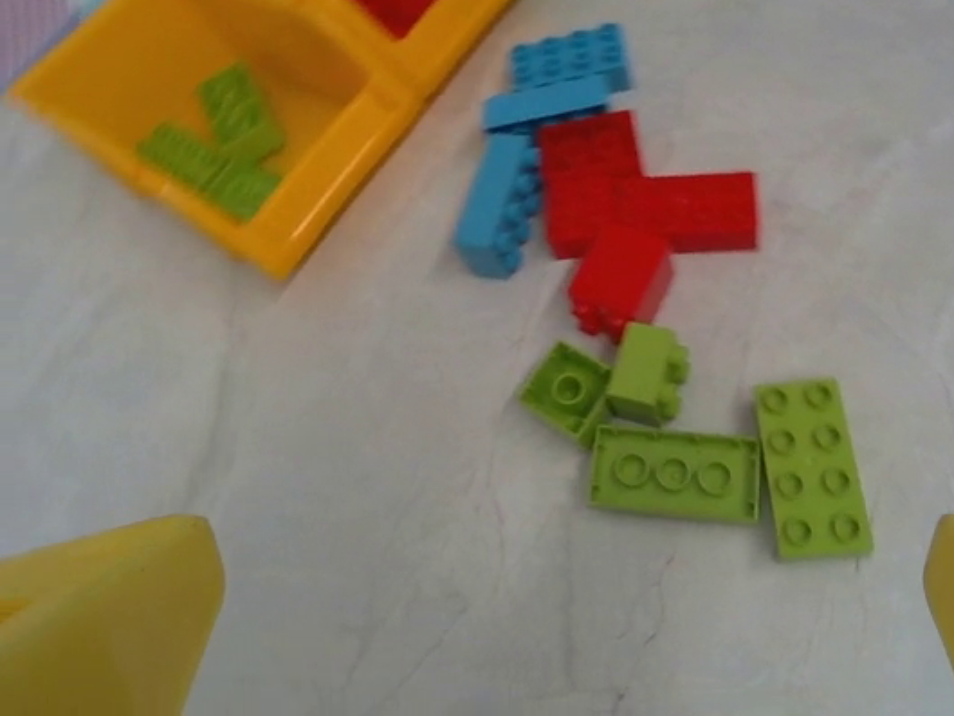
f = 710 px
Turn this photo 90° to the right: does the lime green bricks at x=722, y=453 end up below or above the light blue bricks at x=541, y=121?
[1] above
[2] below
2
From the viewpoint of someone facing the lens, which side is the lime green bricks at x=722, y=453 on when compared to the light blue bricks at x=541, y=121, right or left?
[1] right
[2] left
2
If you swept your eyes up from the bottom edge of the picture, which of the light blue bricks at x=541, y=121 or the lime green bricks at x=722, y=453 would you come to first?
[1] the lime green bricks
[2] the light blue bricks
1
